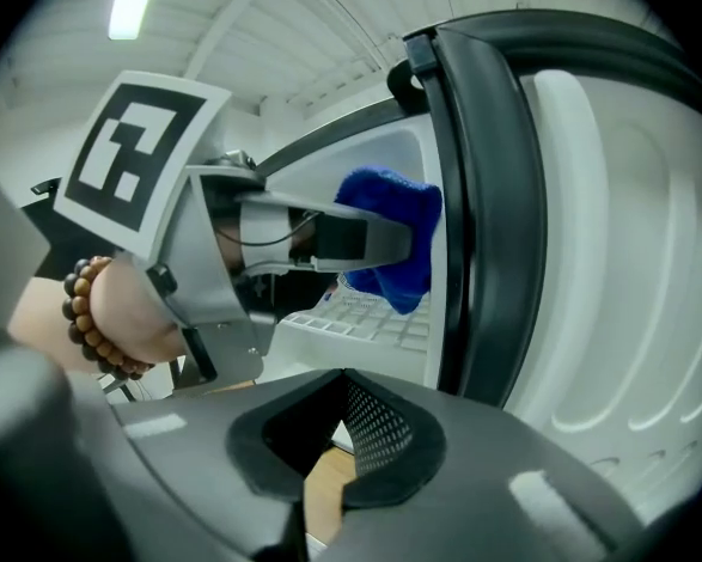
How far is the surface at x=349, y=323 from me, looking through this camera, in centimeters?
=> Approximately 26.3 centimeters
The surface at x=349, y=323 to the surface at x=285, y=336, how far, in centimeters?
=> Approximately 26.6 centimeters
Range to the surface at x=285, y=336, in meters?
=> Approximately 0.449 meters
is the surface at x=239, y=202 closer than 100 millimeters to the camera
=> Yes
